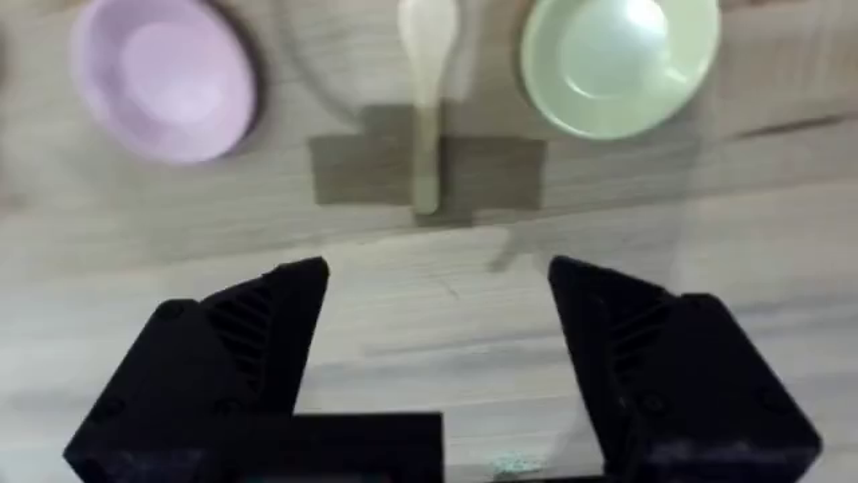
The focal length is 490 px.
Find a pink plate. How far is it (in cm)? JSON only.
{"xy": [162, 66], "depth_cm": 22.2}
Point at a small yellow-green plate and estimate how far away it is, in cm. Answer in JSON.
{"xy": [618, 54], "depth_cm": 21.0}
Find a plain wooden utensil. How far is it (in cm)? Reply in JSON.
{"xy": [421, 20], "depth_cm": 21.2}
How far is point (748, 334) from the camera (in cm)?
29.9
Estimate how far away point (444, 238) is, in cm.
27.1
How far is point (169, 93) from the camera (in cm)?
22.8
